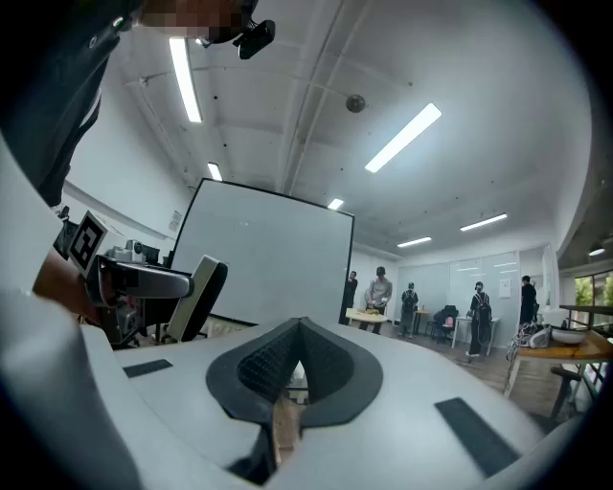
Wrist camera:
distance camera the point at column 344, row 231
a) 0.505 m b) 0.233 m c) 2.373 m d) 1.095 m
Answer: d
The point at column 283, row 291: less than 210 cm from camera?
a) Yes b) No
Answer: a
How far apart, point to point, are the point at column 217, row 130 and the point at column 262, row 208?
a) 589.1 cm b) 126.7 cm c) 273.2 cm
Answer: c
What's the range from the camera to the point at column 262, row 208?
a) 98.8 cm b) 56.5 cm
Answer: a
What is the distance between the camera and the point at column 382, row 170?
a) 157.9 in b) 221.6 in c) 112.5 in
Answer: c
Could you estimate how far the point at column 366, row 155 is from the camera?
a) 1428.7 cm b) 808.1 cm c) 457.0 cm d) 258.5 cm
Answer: d
